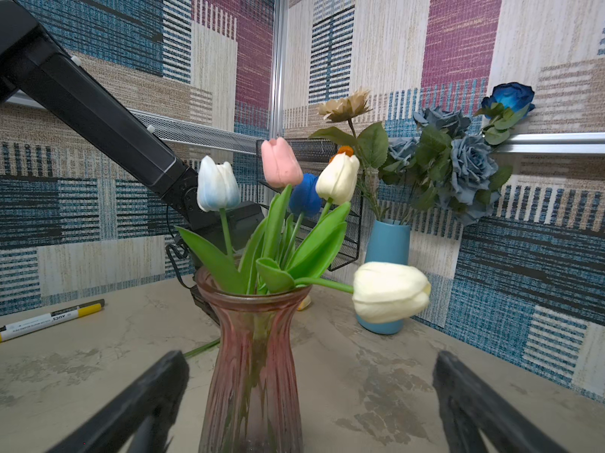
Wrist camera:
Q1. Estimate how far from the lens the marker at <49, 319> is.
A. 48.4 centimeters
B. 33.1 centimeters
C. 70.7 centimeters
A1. A

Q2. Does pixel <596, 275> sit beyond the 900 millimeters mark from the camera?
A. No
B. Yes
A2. A

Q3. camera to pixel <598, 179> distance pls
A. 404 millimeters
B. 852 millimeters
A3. A

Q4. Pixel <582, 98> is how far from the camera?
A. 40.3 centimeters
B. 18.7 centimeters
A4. A

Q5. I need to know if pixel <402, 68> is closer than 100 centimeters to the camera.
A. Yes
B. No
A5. A

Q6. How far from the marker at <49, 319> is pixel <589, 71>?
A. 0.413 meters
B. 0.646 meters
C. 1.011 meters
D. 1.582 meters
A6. C

